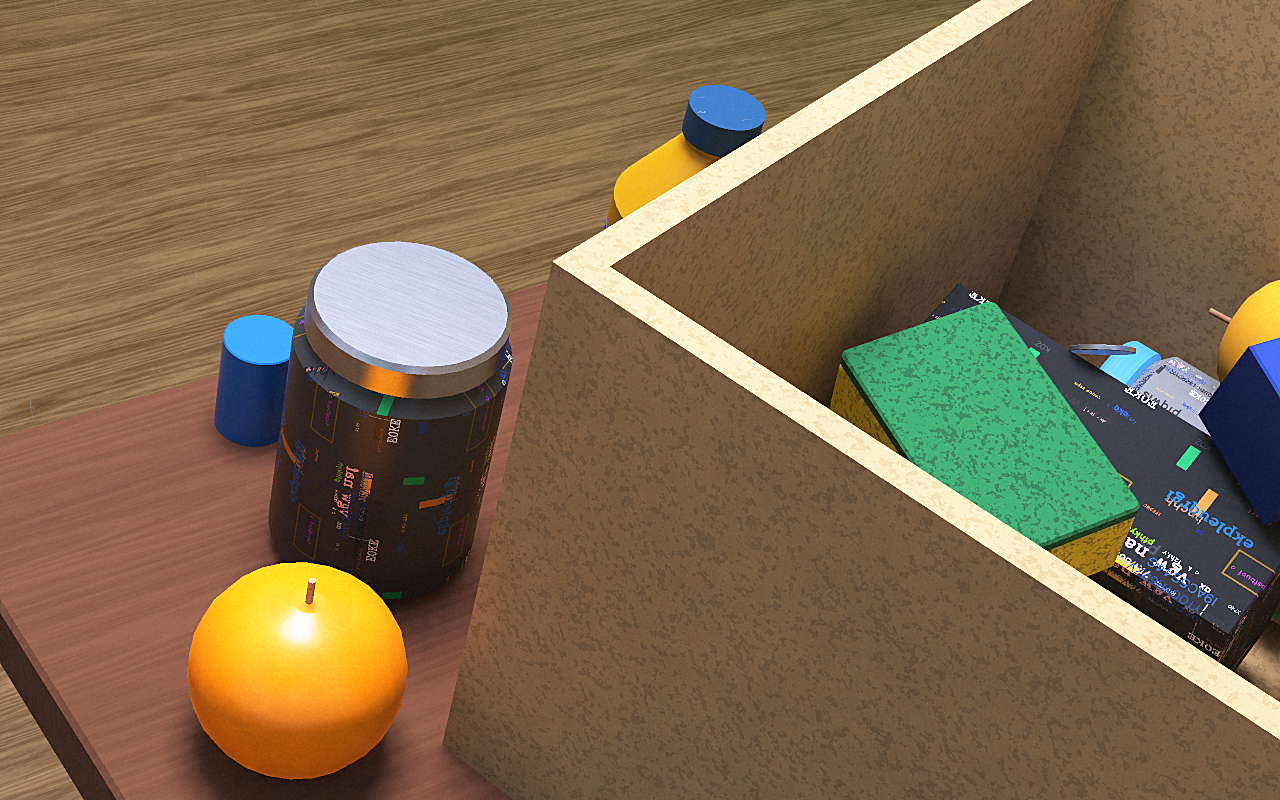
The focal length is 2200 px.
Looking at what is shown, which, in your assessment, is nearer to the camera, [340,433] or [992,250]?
[340,433]

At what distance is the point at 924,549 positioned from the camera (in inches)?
23.66

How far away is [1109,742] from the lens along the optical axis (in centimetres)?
59.0

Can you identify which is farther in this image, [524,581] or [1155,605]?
[1155,605]

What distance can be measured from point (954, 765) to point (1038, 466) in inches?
6.31

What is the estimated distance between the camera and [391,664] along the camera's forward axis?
73.5 centimetres

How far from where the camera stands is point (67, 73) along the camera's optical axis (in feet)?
7.62

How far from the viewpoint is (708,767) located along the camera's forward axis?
27.46 inches

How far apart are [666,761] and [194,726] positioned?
173mm

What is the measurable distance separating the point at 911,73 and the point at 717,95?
103 mm

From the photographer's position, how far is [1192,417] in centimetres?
89.7

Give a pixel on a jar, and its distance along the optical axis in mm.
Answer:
[390,416], 759 mm

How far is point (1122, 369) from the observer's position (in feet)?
3.00

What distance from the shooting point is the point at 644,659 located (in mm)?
694

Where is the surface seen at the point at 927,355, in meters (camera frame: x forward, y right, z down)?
(0.785, 0.103, -0.016)

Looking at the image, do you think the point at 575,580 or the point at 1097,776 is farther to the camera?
the point at 575,580

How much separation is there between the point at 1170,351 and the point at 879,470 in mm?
404

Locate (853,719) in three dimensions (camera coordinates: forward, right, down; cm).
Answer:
(64.7, 6.3, 9.4)

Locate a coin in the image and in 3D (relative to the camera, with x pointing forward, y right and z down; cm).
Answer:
(1102,349), at (82.3, 17.3, -1.9)
